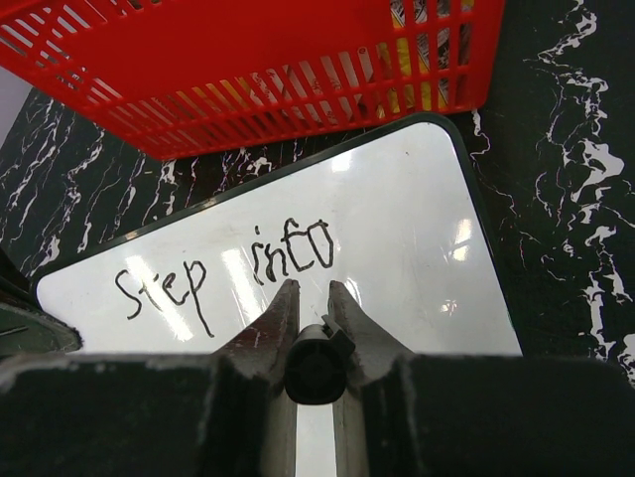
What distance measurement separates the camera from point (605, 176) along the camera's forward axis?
0.295 meters

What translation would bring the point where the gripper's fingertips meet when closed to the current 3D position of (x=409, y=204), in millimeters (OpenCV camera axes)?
(49, -40, 59)

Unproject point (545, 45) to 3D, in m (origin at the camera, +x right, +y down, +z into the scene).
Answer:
(0.210, -0.185, 0.361)

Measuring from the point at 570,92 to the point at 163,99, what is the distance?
36.6cm

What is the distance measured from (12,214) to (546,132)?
687mm

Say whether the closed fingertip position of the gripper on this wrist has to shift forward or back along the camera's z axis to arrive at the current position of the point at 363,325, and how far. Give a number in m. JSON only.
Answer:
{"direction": "back", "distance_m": 0.049}

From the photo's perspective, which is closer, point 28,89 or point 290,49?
point 290,49

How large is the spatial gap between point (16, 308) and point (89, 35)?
0.205m

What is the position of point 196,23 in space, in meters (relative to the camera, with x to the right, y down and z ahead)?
(-0.089, -0.156, 0.274)

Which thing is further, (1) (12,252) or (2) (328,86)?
(1) (12,252)

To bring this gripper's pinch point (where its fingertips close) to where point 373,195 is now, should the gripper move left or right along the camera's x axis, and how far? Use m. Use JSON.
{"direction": "right", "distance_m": 0.030}

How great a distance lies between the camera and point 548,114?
332 mm

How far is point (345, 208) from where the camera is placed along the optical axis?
215 mm

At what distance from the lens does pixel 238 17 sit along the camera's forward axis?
10.54 inches

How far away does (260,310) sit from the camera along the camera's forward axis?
237 mm

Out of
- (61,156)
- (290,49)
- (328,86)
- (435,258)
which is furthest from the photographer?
(61,156)

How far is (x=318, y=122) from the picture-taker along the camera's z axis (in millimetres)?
382

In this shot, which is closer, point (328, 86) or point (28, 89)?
point (328, 86)

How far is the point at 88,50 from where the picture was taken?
30.5 cm

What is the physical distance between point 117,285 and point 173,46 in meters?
0.185

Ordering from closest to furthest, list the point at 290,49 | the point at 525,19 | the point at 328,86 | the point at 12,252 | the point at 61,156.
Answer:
the point at 290,49
the point at 328,86
the point at 525,19
the point at 12,252
the point at 61,156

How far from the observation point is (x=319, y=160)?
213 mm

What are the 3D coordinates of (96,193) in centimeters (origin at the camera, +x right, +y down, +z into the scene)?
(-29.9, -6.6, 51.2)

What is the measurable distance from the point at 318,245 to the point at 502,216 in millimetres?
174

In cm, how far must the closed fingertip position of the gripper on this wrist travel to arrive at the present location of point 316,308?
8.2

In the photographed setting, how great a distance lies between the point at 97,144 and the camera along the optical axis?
0.556 meters

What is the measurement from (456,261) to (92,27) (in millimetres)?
303
